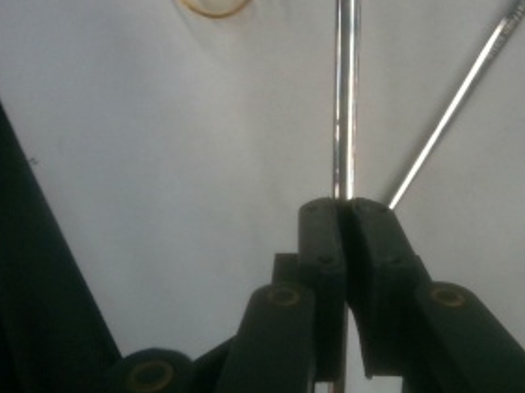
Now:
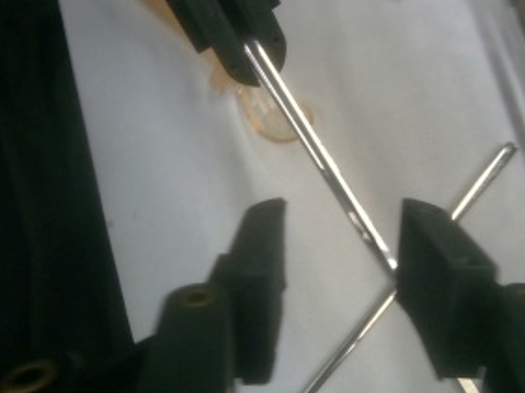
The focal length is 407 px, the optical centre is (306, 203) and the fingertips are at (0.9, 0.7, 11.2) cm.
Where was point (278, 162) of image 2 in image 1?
[226, 48]
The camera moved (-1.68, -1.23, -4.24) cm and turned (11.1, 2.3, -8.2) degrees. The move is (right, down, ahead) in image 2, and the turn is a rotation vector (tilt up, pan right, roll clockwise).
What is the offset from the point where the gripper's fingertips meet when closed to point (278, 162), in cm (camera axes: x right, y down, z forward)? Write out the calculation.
Match in image 1: (226, 48)
Lens distortion: small
With the camera's turn undone = (226, 48) rotated by (-11.1, -2.3, 8.2) degrees = (230, 122)
Shift in x = 230 - 278 = -48 px
Pixels from centre = 230 - 306 = -76 px
Depth = (focal length · move right - pixels from centre · move ahead) / shift = (407 · (-1.68) - (-76) · (-4.24)) / (-48) = (-683.76 - 322.24) / (-48) = -1006 / (-48) = 21.0 cm
Right of the camera = (x - centre x) · depth / focal length = (278 - 306) · 21.0 / 407 = -1.4 cm
Down from the camera = (y - centre y) · depth / focal length = (162 - 203) · 21.0 / 407 = -2.1 cm
From the fingertips = (right, down, depth) - fingertips = (-1.4, -2.1, 21.0) - (0.9, 0.7, 11.2) = (-2.3, -2.8, 9.8) cm
Between the fingers? no
